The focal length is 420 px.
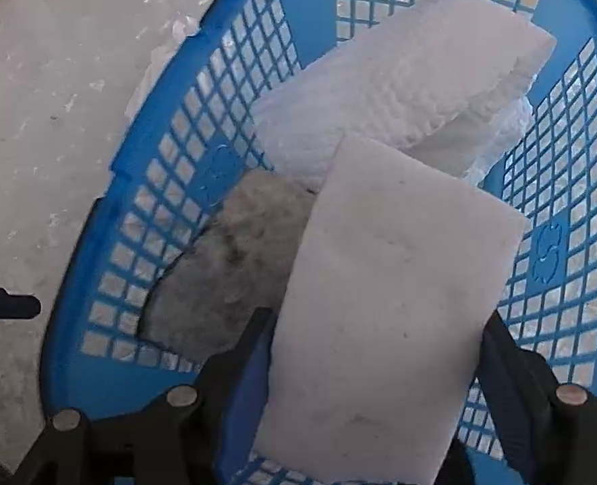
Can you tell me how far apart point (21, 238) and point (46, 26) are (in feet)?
0.964

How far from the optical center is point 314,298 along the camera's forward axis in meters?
0.114

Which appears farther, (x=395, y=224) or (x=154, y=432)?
(x=395, y=224)

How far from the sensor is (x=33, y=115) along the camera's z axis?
36.2cm

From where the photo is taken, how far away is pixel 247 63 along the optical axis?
211mm

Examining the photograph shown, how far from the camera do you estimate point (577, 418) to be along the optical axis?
0.061m

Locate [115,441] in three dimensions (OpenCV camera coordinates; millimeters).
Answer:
(-39, 40, 72)

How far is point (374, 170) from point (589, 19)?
0.538ft

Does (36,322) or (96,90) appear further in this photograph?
(96,90)

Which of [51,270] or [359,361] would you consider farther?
[51,270]

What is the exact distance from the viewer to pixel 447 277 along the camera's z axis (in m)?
0.106

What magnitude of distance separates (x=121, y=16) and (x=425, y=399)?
47.1cm

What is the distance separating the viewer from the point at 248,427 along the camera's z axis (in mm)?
92

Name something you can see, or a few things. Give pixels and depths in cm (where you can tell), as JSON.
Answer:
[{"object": "grey cloth", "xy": [232, 268]}, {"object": "white foam sheet", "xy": [394, 309], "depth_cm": 10.9}, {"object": "basket", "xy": [569, 235]}]

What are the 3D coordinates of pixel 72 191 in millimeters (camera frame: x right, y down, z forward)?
(-200, -39, 323)

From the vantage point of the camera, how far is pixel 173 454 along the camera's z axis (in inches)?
2.61

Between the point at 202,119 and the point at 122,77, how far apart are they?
0.758ft

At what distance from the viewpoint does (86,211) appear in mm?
314
